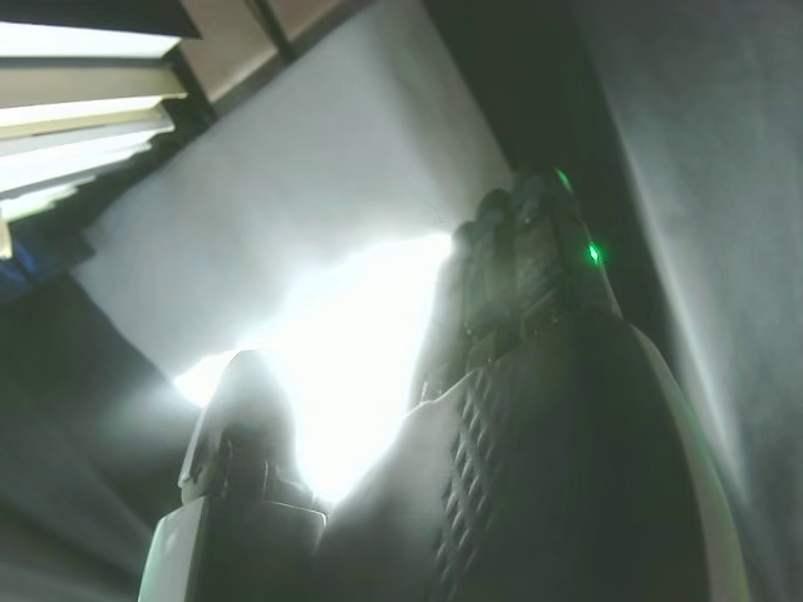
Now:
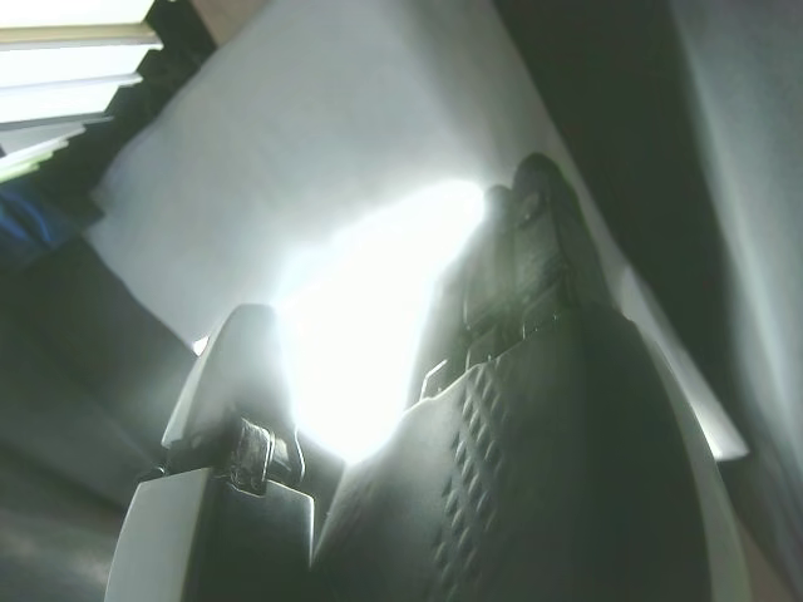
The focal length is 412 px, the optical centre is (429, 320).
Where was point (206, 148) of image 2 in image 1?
[208, 196]
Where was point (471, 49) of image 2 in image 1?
[449, 124]
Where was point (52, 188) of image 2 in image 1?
[46, 227]
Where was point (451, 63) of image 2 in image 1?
[432, 136]
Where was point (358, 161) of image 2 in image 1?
[350, 212]
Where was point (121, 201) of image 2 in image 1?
[115, 240]
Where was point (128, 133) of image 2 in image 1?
[131, 179]
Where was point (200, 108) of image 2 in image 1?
[205, 161]
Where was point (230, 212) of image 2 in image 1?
[225, 254]
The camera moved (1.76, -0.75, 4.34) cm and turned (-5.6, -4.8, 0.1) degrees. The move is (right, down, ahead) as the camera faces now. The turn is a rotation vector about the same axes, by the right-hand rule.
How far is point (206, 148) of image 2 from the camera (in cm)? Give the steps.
In image 1: (208, 196)
Lens distortion: small
Corrected for the turn = (208, 196) rotated by (5.6, 4.8, -0.1) degrees = (244, 157)
Disparity in x = 244 - 206 = 38 px
Pixels from centre = 244 - 429 = -185 px
Depth = (focal length × move right - pixels from centre × move ahead) / disparity = (412 × 1.76 - (-185) × 4.34) / 38 = (725.12 - (-802.9)) / 38 = 1528.02 / 38 = 40.2 cm
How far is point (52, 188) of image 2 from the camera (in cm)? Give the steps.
In image 1: (46, 227)
Lens distortion: small
Corrected for the turn = (46, 227) rotated by (5.6, 4.8, -0.1) degrees = (97, 192)
Disparity in x = 97 - 52 = 45 px
Pixels from centre = 97 - 429 = -332 px
Depth = (focal length × move right - pixels from centre × move ahead) / disparity = (412 × 1.76 - (-332) × 4.34) / 45 = (725.12 - (-1440.88)) / 45 = 2166 / 45 = 48.1 cm
